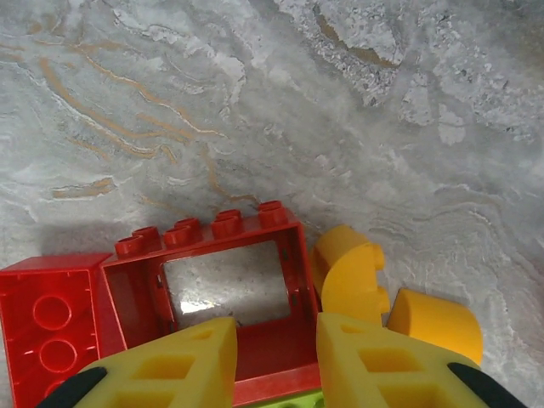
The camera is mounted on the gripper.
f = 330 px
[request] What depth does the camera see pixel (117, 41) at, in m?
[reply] Somewhere near 0.123 m.
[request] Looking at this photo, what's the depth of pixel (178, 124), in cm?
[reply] Maybe 12.8 cm.
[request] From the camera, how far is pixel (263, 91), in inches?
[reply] I'd say 5.0 in.
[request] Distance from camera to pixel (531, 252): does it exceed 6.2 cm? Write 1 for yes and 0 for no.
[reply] 1
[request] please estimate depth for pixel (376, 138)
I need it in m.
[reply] I'd say 0.133 m.
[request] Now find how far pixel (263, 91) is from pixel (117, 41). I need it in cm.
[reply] The distance is about 5.7 cm.
